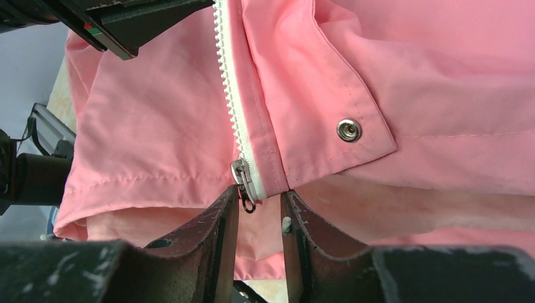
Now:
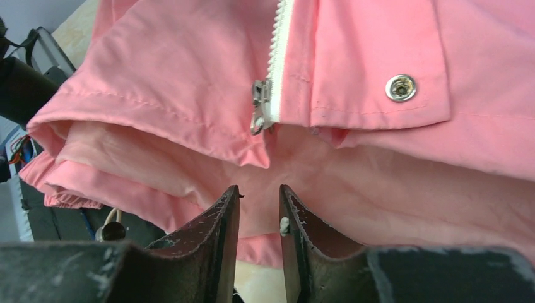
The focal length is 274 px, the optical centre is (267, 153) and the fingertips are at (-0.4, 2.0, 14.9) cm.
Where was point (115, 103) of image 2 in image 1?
[111, 189]
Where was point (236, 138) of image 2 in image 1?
[222, 179]
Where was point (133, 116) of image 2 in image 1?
[130, 197]
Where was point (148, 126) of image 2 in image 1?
[146, 202]
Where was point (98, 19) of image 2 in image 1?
[74, 95]
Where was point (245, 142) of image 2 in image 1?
[230, 181]
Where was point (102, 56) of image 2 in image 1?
[86, 146]
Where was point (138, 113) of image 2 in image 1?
[133, 192]
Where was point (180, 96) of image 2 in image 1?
[162, 157]
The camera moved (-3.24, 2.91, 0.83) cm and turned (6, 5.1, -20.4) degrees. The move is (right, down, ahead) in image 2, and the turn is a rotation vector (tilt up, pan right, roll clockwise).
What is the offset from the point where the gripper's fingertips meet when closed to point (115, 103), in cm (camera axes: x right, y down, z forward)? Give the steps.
Match in image 1: (111, 189)
Lens distortion: small
Without the rotation = (111, 189) rotated by (-6, -5.1, 20.4) degrees = (67, 155)
Disparity in y = 155 - 103 = 52 px
Pixels from centre = 155 - 153 = 2 px
Depth = (focal length * move down - pixels from centre * move ahead) / disparity = (274 * 2.91 - 2 * 0.83) / 52 = (797.34 - 1.66) / 52 = 795.68 / 52 = 15.3 cm
Right of the camera = (x - centre x) * depth / focal length = (115 - 267) * 15.3 / 274 = -8.5 cm
Down from the camera = (y - centre y) * depth / focal length = (103 - 153) * 15.3 / 274 = -2.8 cm
Offset = (right, down, depth) - fingertips = (-8.5, -2.8, 15.3) - (-0.4, 2.0, 14.9) = (-8.1, -4.8, 0.4) cm
If I closed now, would that point be between the fingertips? no
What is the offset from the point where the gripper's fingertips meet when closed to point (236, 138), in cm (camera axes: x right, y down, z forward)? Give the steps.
Match in image 1: (222, 179)
Lens distortion: small
Without the rotation = (222, 179) rotated by (-6, -5.1, 20.4) degrees = (185, 186)
Disparity in x = 185 - 236 = -51 px
Pixels from centre = 185 - 267 = -82 px
Depth = (focal length * move right - pixels from centre * move ahead) / disparity = (274 * (-3.24) - (-82) * 0.83) / (-51) = (-887.76 - (-68.06)) / (-51) = -819.7 / (-51) = 16.1 cm
Right of the camera = (x - centre x) * depth / focal length = (236 - 267) * 16.1 / 274 = -1.8 cm
Down from the camera = (y - centre y) * depth / focal length = (138 - 153) * 16.1 / 274 = -0.9 cm
Offset = (right, down, depth) - fingertips = (-1.8, -0.9, 16.1) - (-0.4, 2.0, 14.9) = (-1.4, -2.9, 1.2) cm
If I closed now, would that point be between the fingertips? no
